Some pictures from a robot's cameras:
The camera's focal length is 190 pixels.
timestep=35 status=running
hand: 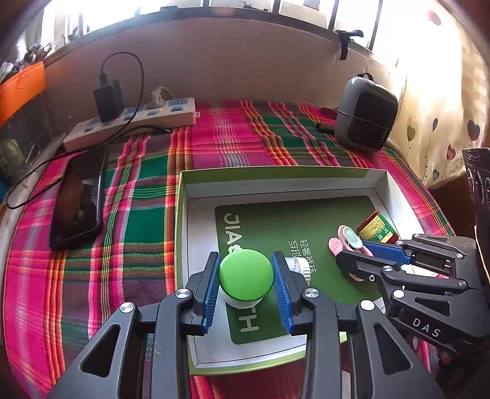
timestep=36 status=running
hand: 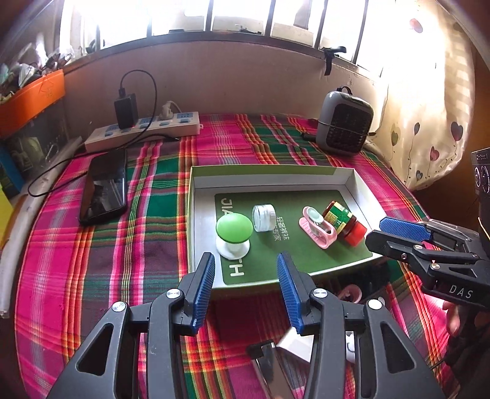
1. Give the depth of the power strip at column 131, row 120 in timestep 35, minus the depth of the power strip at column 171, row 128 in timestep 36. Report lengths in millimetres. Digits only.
-81
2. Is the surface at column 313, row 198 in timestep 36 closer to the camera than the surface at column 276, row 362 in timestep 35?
No
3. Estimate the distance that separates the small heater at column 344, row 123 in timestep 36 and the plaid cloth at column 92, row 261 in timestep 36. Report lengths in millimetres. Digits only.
458
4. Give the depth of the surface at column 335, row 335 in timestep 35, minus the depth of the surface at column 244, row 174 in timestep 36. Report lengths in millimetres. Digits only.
-185
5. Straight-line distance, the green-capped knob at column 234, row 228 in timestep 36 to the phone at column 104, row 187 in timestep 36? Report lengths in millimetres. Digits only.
200
